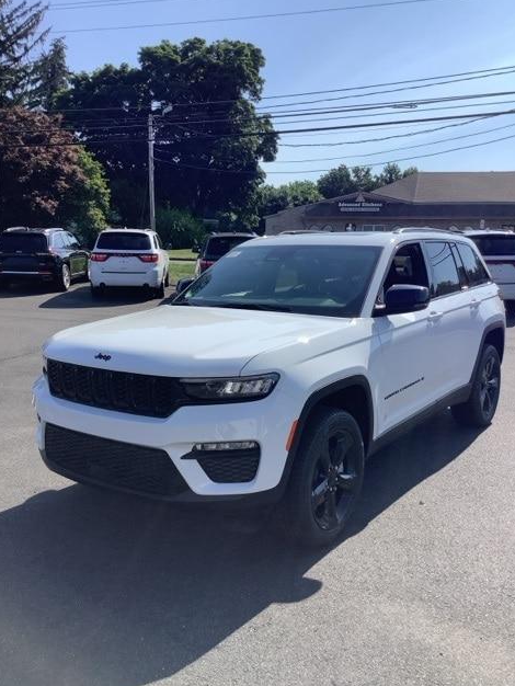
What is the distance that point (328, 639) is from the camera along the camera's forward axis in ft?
10.2

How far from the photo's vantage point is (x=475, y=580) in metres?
3.63

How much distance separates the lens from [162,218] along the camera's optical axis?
49354 mm

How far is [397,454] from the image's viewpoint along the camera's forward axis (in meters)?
5.74

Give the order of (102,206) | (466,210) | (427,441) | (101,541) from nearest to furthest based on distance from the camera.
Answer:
(101,541) < (427,441) < (102,206) < (466,210)

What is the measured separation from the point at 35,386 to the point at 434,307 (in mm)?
3047

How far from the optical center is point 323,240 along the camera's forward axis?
529 centimetres

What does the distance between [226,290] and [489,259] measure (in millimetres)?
10905

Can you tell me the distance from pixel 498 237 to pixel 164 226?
37.1 m

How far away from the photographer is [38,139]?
1123 inches

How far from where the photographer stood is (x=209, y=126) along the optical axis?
5178cm

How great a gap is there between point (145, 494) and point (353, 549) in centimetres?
133

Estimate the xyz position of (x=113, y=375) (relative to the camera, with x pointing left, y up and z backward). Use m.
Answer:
(0.78, -0.18, -3.63)

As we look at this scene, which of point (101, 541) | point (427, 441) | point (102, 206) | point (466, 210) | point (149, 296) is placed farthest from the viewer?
point (466, 210)

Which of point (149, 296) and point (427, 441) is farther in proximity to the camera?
point (149, 296)

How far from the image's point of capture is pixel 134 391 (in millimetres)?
3574

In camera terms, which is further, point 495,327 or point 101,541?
point 495,327

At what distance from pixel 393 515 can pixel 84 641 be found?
7.27 feet

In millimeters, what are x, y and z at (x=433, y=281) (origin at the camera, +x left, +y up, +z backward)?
(-1453, 511, -5538)

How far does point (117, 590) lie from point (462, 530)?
2158mm

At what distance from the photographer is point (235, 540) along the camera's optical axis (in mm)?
4090

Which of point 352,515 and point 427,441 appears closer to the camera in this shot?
point 352,515

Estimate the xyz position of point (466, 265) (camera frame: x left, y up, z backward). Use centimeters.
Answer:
(-198, 73, -634)
